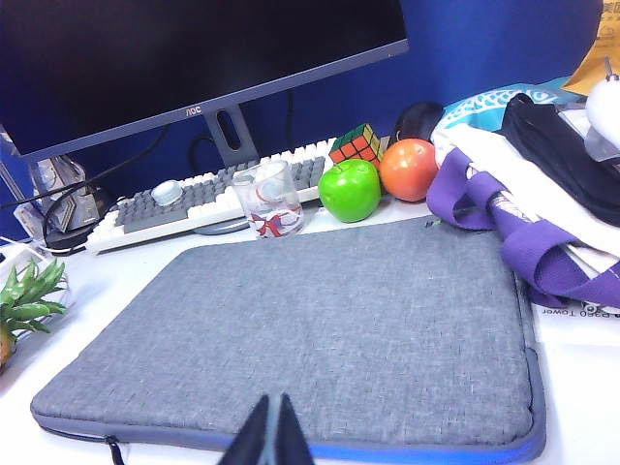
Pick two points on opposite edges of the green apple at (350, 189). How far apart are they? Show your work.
Real span ≈ 7.9 cm
Opposite edges: (319, 194), (380, 186)
Span in the image = sqrt((380 - 319)^2 + (194 - 186)^2) = 62 px
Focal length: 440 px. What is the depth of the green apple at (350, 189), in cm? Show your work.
Depth = focal length * real span / span in the image = 440 * 7.9 / 62 = 56.1 cm
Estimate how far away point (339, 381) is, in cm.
30.4
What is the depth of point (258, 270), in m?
0.486
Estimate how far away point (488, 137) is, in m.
0.467
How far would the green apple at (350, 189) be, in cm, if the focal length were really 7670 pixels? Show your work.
Depth = focal length * real span / span in the image = 7670 * 7.9 / 62 = 977.3 cm
